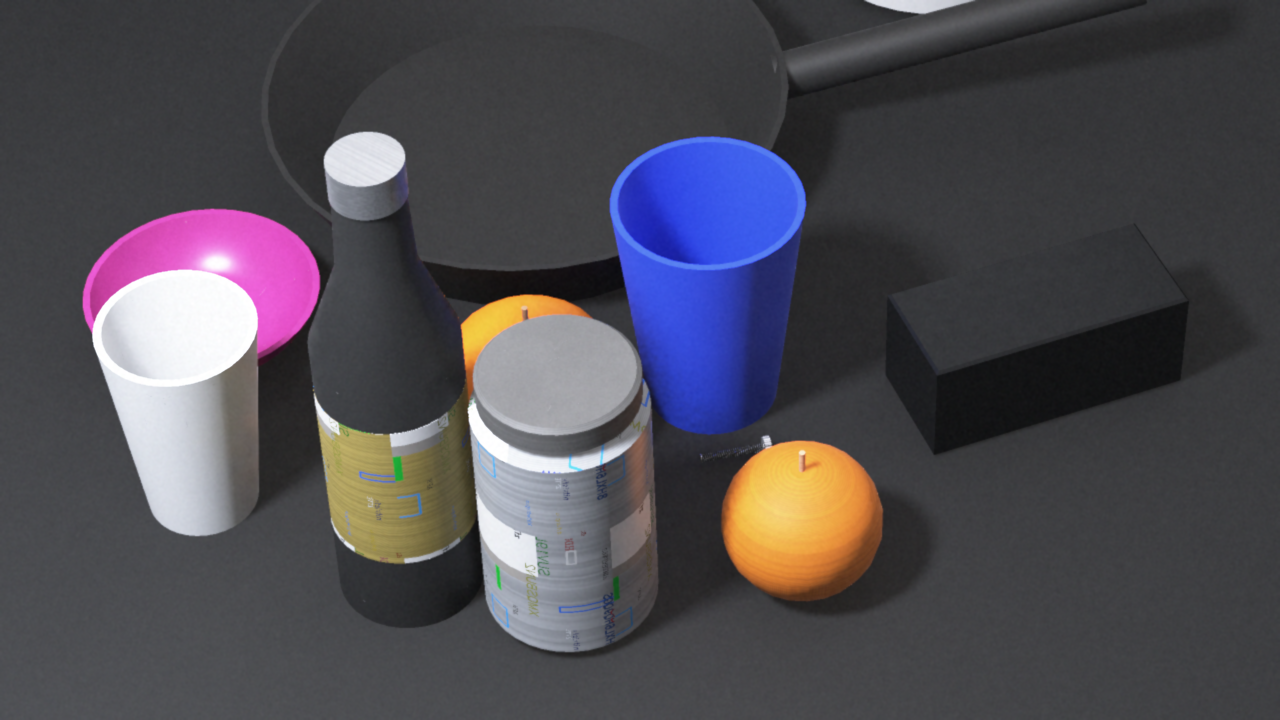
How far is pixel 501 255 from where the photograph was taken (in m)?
1.621

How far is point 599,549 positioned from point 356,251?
0.530 ft

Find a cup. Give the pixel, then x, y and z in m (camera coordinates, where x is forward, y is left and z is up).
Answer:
(193,417), at (1.451, 0.180, -0.023)

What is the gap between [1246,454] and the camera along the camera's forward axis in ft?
5.008

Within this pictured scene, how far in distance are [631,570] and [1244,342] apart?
315 mm

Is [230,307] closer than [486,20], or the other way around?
[230,307]

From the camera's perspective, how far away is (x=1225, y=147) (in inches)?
65.45

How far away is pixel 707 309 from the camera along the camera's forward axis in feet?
4.849

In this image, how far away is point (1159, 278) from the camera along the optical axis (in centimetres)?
153.0

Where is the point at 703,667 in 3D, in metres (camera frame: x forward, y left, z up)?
(1.453, -0.026, -0.124)

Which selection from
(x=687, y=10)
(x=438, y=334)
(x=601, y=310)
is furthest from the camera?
(x=687, y=10)

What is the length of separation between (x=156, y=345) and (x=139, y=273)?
0.116 meters

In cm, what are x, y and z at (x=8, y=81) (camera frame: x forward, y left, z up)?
(172.2, 30.2, 13.3)

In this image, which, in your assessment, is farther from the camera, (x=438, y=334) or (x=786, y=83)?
(x=786, y=83)

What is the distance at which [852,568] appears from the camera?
1.448 metres

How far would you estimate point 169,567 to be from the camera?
4.922ft

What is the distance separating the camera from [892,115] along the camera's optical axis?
1.685m

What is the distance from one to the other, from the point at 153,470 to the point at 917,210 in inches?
14.92

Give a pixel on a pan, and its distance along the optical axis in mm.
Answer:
(566, 109), 1689 mm
